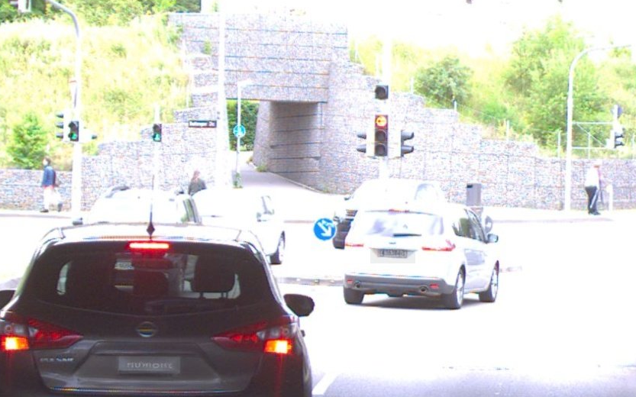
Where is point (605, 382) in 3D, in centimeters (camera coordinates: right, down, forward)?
(292, 185, 2650)

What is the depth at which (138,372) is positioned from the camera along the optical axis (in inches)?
507

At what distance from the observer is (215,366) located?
1299 cm

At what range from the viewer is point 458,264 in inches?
1566

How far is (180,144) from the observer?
77.9m

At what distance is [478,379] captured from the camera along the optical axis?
26.4 metres

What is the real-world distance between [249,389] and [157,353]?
0.49 metres

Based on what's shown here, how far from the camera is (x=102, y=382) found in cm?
1298

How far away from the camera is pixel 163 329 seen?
516 inches

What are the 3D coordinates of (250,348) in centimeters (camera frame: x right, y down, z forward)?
(-34, 75, 1309)

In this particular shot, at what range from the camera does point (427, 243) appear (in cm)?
3972

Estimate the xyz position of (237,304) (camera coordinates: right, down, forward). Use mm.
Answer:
(-409, 534, 13267)

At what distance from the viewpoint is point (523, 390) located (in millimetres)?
24877
